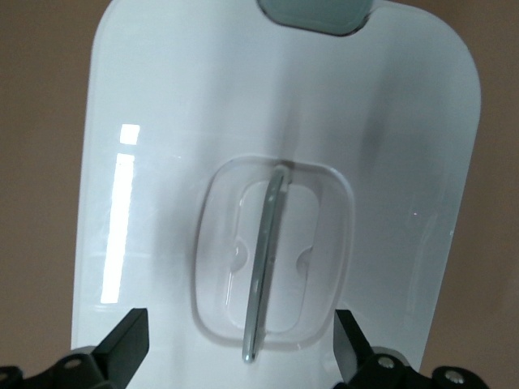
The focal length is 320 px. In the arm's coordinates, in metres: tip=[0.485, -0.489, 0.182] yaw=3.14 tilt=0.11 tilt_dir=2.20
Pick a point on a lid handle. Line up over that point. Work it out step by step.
Lid handle: at (263, 276)
Going straight down, the gripper lands at: (242, 280)
Offset right in the image ≈ 0.015 m
Offset up in the image ≈ 0.003 m
Image right, in the arm's axes = (cos(yaw), sin(yaw)) = (cos(3.14), sin(3.14)) = (-1.000, 0.002)
Image up, in the arm's axes = (-sin(yaw), cos(yaw)) = (-0.002, -1.000)
Move = offset right * image right + offset up * image up = 0.015 * (-1.000, 0.002) + 0.003 * (-0.002, -1.000) = (-0.015, -0.003) m
Goal = tip + move = (0.485, -0.489) + (-0.015, -0.003) = (0.470, -0.492) m
Length of the move = sqrt((-0.015)^2 + (-0.003)^2) = 0.015 m
Lined up before moving (within 0.02 m)? 0.015 < 0.02, so yes
